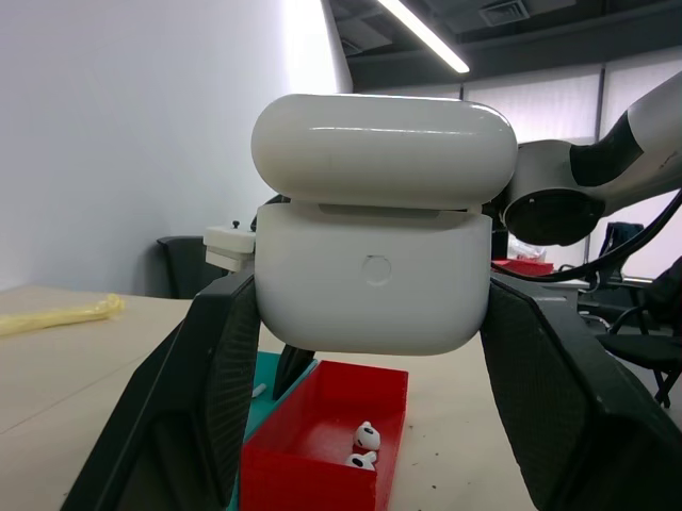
The scene depth at the glossy white rounded earbud case near (374,243) is 9 cm.
In this image, the depth of the surface at (312,179) is roughly 8 cm.
The distance from the camera to the surface at (448,188) is 8 cm.
As for the surface at (599,211) and the surface at (343,133), the farther away is the surface at (599,211).
The distance from the camera to the surface at (500,307) is 9 cm.
The surface at (422,207) sits 8 cm from the camera.
